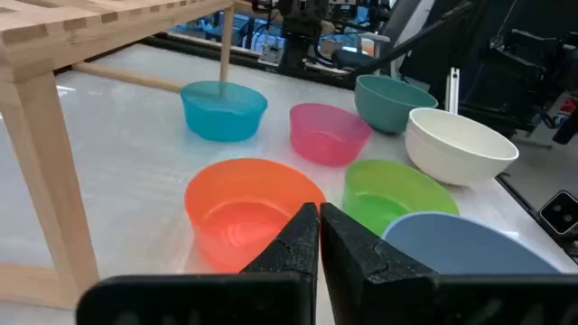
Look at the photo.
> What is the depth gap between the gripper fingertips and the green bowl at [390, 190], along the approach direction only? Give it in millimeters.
About 229 mm.
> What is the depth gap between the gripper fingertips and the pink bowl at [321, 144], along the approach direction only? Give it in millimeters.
About 274 mm.
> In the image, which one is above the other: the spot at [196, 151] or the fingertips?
The spot at [196, 151].
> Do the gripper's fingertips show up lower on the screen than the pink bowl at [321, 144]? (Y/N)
Y.
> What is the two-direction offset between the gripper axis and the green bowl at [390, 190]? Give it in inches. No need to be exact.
4 in to the right / 4 in down.
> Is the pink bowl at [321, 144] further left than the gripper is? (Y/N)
N
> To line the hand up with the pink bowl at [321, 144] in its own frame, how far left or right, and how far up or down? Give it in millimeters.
29 mm to the right / 50 mm down.
